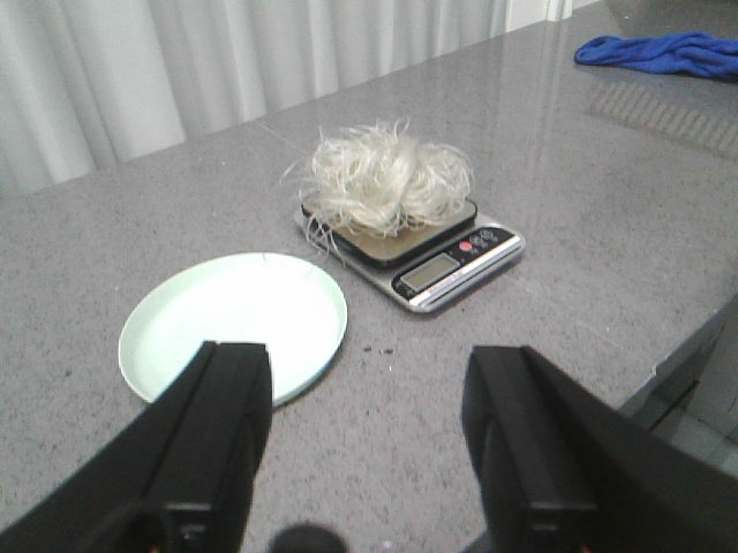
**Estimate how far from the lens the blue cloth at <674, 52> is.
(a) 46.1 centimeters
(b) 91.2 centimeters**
(b)

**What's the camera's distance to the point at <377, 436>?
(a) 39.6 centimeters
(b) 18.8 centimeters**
(a)

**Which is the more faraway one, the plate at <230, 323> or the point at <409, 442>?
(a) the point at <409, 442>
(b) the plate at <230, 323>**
(b)

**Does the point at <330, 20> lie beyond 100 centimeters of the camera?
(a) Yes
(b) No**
(b)

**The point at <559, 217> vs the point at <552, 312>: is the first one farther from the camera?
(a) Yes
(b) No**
(a)

